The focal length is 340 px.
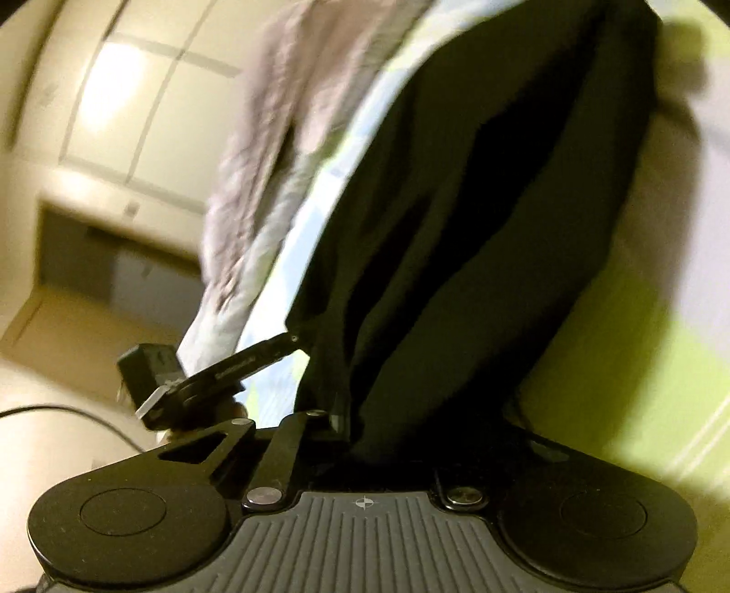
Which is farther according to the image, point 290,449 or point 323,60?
point 323,60

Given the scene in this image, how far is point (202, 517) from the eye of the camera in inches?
1.80

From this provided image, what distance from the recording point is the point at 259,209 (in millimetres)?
665

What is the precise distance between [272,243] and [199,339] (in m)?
0.363

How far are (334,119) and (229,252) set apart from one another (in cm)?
36.0

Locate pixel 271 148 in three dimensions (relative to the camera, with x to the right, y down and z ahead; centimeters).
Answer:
(-17.6, -32.0, 59.8)

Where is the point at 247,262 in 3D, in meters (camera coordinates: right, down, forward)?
(-0.245, -0.104, 0.698)

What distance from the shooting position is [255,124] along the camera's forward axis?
56.9 centimetres

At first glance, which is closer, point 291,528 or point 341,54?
point 291,528

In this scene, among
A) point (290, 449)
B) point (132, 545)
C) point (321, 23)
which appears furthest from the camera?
point (321, 23)

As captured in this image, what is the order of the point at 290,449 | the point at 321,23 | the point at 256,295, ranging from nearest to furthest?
the point at 290,449 < the point at 321,23 < the point at 256,295

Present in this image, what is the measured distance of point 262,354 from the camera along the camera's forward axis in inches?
13.33

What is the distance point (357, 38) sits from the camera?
483 millimetres

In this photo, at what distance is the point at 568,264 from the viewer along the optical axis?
0.294ft

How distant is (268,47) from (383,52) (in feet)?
0.717

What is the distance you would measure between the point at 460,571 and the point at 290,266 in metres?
0.567

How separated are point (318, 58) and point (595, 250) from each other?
0.641 meters

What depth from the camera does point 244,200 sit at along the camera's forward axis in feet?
2.130

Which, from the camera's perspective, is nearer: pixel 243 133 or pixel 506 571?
pixel 506 571

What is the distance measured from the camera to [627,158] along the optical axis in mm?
81

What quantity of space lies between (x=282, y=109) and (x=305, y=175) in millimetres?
146

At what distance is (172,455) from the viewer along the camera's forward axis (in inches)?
2.62

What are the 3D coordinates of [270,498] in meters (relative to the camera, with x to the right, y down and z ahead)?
(-0.017, 0.035, 0.054)
